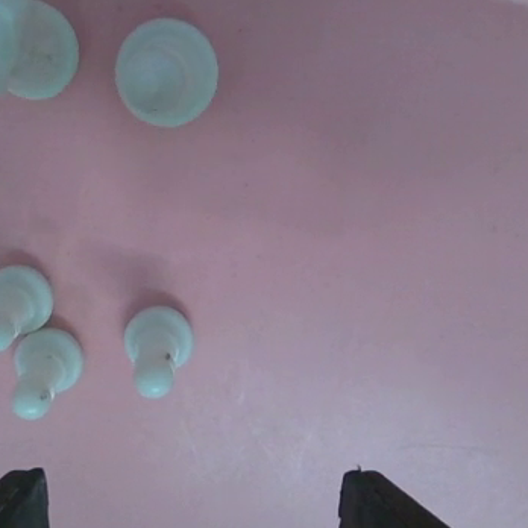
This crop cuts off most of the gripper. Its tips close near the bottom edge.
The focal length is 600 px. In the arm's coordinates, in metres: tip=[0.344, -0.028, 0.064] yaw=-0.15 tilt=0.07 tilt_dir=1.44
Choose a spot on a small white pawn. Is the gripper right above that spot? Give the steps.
Small white pawn: at (158, 337)
Where the gripper would land: (196, 363)
Error right in the picture ≈ -0.009 m
Error up in the picture ≈ 0.010 m
Picture right, in the arm's axes = (cos(yaw), sin(yaw)) = (cos(-0.15), sin(-0.15)) = (0.989, -0.149)
Picture up, in the arm's axes = (-sin(yaw), cos(yaw)) = (0.149, 0.989)
Move = error right × picture right + error up × picture up = -0.009 × (0.989, -0.149) + 0.010 × (0.149, 0.989) = (-0.007, 0.011) m
Goal = tip + move = (0.344, -0.028) + (-0.007, 0.011) = (0.337, -0.017) m
Length of the move = √((-0.007)² + 0.011²) = 0.013 m
Lined up (within 0.02 m)? 0.013 < 0.02, so yes
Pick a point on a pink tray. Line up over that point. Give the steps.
Pink tray: at (411, 229)
Where the gripper would land: (196, 363)
Error right in the picture ≈ 0.047 m
Error up in the picture ≈ 0.033 m
Picture right, in the arm's axes = (cos(yaw), sin(yaw)) = (cos(-0.15), sin(-0.15)) = (0.989, -0.149)
Picture up, in the arm's axes = (-sin(yaw), cos(yaw)) = (0.149, 0.989)
Move = error right × picture right + error up × picture up = 0.047 × (0.989, -0.149) + 0.033 × (0.149, 0.989) = (0.051, 0.026) m
Goal = tip + move = (0.344, -0.028) + (0.051, 0.026) = (0.395, -0.002) m
Length of the move = √(0.051² + 0.026²) = 0.057 m
Lined up already (within 0.02 m)? 0.057 ≥ 0.02, so no
